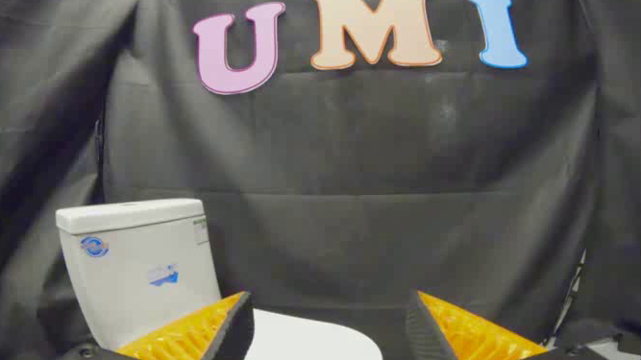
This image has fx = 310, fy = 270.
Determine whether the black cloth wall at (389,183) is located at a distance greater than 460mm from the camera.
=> Yep.
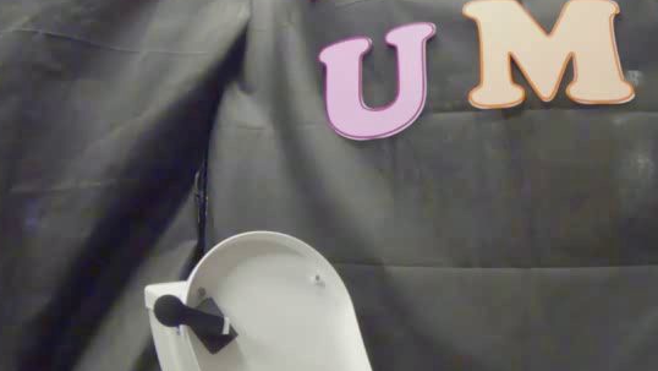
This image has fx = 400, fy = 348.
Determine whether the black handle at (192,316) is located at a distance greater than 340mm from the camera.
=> Yep.
